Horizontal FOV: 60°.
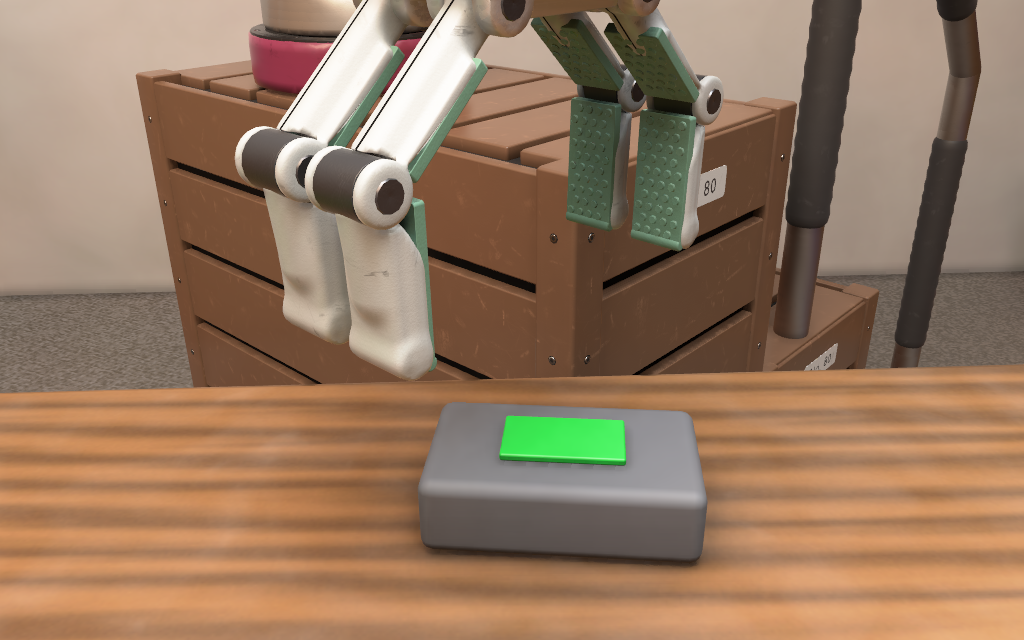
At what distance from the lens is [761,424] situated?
39.1cm

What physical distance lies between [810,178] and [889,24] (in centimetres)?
182.8

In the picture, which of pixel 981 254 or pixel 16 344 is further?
pixel 981 254

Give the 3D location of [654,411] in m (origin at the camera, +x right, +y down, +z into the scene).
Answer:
(0.056, 0.036, 0.344)

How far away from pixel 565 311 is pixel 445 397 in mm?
120

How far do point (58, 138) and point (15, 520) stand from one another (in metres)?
2.295

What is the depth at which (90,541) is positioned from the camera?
1.055ft

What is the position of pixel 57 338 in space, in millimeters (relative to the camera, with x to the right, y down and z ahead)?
(-1162, 47, 2246)

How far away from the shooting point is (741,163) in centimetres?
60.8

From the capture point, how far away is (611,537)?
0.303 meters

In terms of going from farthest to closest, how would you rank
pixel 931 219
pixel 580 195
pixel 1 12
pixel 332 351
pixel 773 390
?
pixel 1 12
pixel 931 219
pixel 332 351
pixel 773 390
pixel 580 195

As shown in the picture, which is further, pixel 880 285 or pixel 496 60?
pixel 880 285

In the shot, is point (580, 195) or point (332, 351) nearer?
point (580, 195)

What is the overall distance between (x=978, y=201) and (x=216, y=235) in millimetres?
2368

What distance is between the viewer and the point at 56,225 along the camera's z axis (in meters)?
2.419

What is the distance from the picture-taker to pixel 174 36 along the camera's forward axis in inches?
87.54

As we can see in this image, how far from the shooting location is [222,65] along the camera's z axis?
821mm

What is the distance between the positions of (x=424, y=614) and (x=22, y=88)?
7.962 feet

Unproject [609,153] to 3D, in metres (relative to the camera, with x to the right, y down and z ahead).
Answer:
(0.034, -0.059, 0.310)

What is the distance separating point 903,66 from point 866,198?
0.365 m

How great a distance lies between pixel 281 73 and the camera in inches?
26.69

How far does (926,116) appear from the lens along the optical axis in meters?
2.396

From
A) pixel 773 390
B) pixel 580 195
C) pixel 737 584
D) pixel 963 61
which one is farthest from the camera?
pixel 963 61
